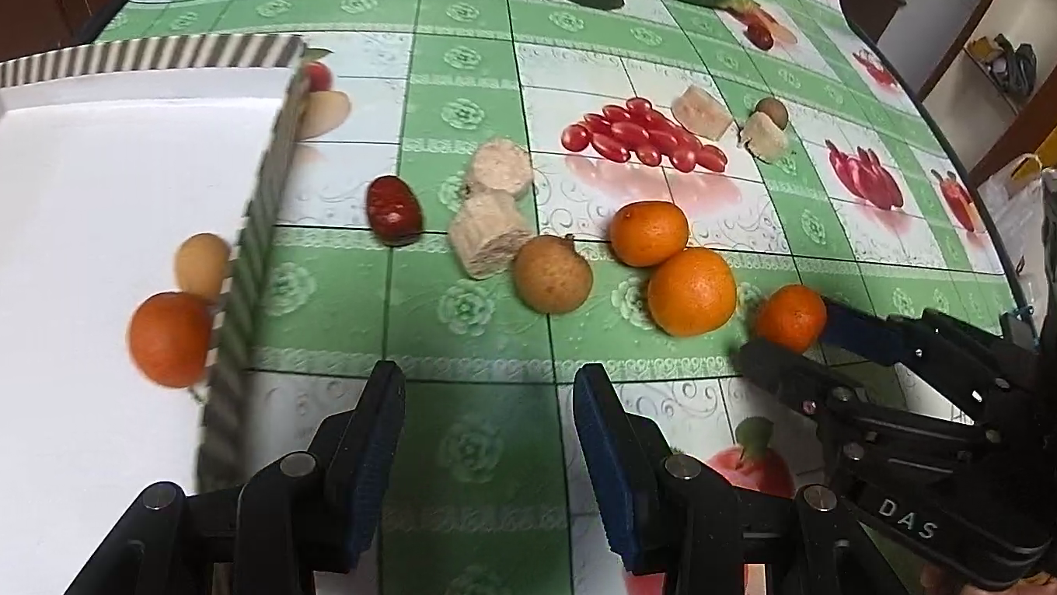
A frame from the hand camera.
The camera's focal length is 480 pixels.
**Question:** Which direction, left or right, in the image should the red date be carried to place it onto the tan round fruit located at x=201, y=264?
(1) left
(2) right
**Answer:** 1

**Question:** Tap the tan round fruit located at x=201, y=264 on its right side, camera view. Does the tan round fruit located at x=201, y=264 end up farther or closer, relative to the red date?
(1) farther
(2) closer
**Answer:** 1

